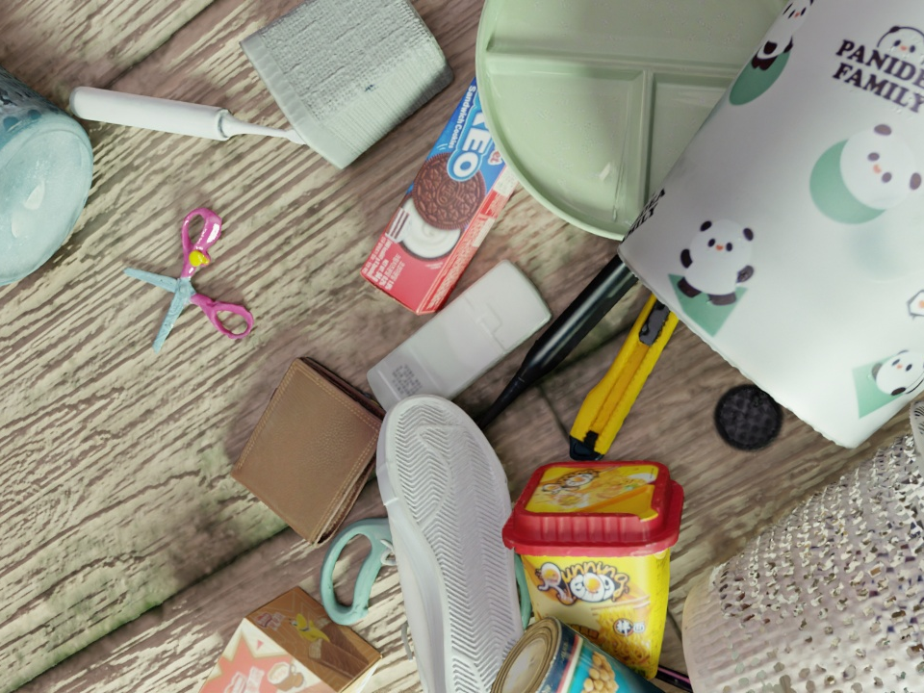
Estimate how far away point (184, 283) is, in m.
0.72
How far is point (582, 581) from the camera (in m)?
0.55
